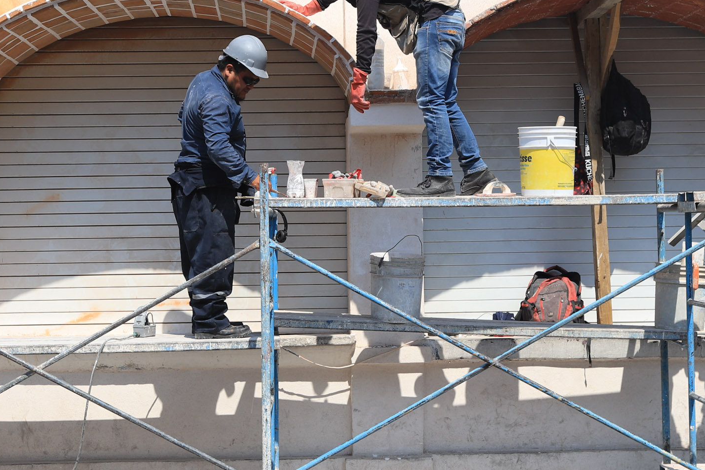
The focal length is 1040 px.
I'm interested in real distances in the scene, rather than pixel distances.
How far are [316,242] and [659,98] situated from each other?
9.37ft

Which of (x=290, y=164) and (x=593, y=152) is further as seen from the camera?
(x=593, y=152)

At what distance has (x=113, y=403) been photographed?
7188 mm

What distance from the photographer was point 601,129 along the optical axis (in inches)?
305

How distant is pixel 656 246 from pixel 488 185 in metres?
2.10

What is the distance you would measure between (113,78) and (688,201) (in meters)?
4.26

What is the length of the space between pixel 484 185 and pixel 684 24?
261 centimetres

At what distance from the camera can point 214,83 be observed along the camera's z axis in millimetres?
6529

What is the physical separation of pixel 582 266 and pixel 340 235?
1871 millimetres

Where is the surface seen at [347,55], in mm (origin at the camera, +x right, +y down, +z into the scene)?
(-36, -1189, 6833)

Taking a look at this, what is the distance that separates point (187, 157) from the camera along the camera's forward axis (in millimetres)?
6551

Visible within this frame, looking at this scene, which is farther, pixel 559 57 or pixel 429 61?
pixel 559 57

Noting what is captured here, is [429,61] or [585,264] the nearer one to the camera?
[429,61]

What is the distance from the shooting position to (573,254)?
793 cm

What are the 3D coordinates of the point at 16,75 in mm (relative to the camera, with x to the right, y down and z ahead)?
(-2531, -1204, 7736)

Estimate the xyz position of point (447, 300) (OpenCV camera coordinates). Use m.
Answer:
(0.71, 0.49, 7.85)

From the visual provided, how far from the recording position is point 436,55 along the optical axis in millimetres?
6282

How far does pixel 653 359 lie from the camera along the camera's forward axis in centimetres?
731

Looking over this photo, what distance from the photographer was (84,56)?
778cm

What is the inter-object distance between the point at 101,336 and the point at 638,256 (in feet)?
13.4

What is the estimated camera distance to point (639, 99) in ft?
25.4
